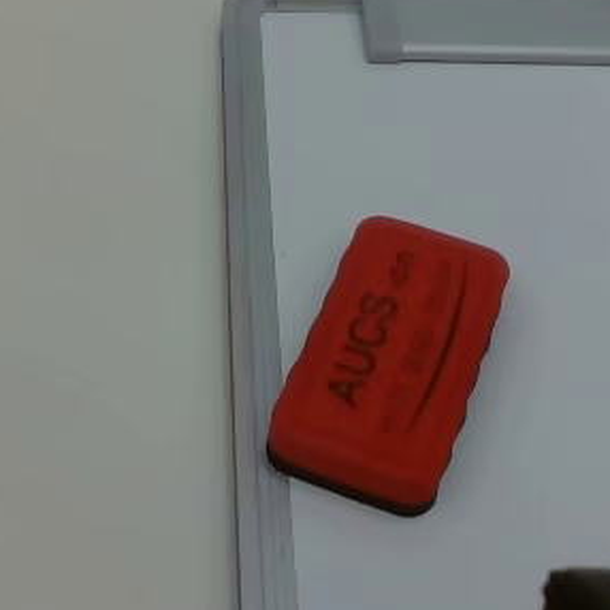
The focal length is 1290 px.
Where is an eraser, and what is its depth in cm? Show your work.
Location: (393, 363)
Edge pixels: (310, 332), (470, 391)
Size in the image = √((470 - 310)² + (391 - 332)²) = 171 px
Real size ≈ 5.6 cm
Depth = focal length · real size / size in the image = 1290 · 5.6 / 171 = 42.2 cm
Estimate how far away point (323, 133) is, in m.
0.540
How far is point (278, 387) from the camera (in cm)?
45.5
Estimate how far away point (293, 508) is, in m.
0.424
